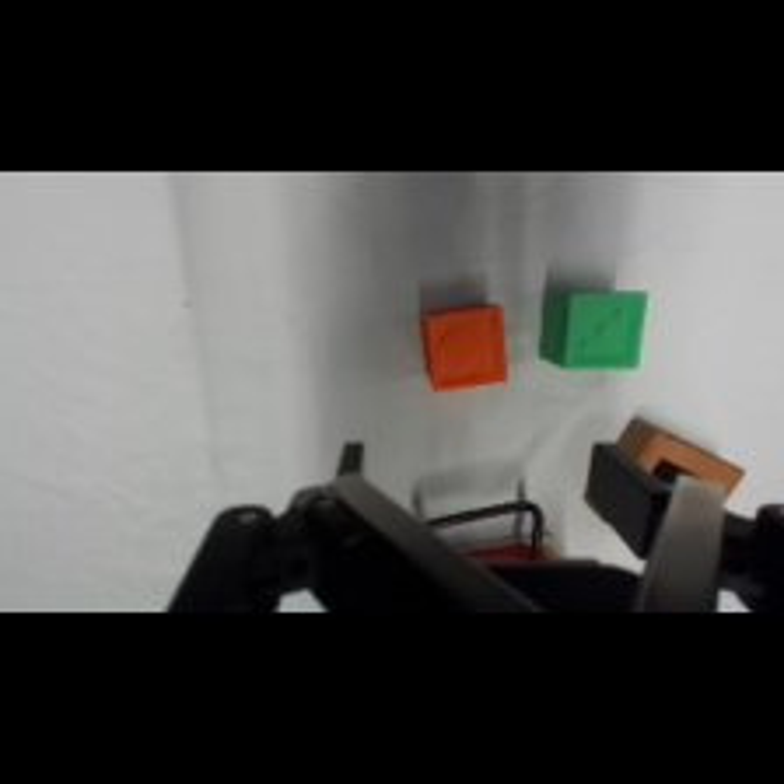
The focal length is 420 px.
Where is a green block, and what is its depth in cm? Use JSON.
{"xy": [596, 327], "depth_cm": 30.1}
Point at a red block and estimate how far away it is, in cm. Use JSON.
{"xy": [463, 344], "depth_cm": 30.5}
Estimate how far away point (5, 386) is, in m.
0.350
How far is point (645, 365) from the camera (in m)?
0.359
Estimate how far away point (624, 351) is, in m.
0.305
